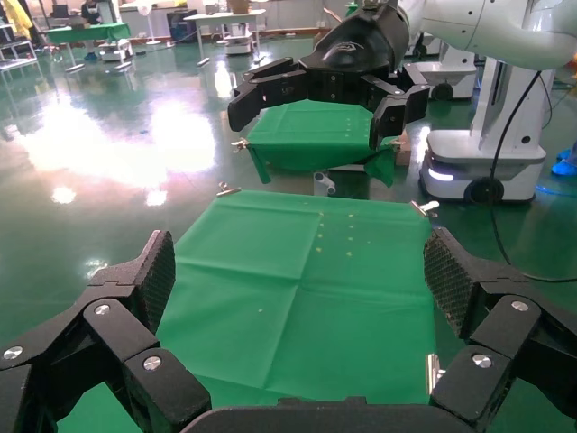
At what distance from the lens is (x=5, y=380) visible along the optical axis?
0.270ft

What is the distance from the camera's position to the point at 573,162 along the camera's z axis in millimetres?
2414

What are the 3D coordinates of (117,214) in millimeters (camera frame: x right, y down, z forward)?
(-991, -13, 2234)

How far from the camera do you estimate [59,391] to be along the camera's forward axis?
9.6cm

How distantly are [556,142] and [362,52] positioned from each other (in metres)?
3.170

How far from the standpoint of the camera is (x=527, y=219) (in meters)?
2.019

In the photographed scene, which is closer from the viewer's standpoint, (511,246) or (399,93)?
(399,93)

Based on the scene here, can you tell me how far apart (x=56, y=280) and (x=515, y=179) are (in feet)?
7.672

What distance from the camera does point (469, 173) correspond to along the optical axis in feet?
6.880

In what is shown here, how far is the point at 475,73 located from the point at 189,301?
3.933 metres

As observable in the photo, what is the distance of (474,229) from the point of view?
1956mm

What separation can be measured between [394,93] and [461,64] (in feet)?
13.632

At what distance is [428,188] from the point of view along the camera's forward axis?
223.1cm

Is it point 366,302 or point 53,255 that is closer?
point 366,302

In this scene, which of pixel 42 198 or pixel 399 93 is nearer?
pixel 399 93

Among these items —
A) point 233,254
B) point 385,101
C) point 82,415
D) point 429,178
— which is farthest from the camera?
point 429,178

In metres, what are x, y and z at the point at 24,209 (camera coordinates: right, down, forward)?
(-1.589, -0.041, 2.289)

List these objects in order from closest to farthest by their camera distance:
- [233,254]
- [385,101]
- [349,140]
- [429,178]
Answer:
[385,101] < [233,254] < [349,140] < [429,178]

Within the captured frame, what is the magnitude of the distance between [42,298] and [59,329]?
1904 mm

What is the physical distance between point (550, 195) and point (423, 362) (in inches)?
80.25

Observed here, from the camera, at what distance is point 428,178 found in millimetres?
2209

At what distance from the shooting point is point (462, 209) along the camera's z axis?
2.117 m

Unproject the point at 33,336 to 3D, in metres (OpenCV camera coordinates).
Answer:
(-0.065, 0.031, 0.097)
